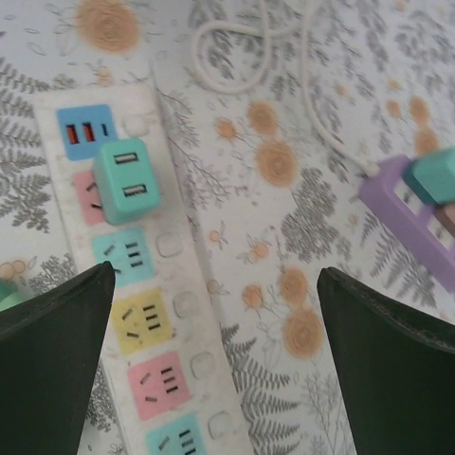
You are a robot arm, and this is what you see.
### Which direction, left or right, in the image should the power strip seen at [166, 367] be carried to place it onto the teal plug seen at [442, 177]?
right

### If a scanner swept across the photo starting from its left edge, which would it reach first, the teal plug seen at [442, 177] or the power strip seen at [166, 367]?
the power strip

### If pixel size alone were used to judge real size, would that method overestimate or underestimate the teal plug seen at [442, 177] relative to the smaller green USB block seen at [128, 190]?
underestimate

### Reading the image line by line, starting at the top like a page of text, which of the power strip seen at [166, 367] or the teal plug seen at [442, 177] comes later?
the power strip

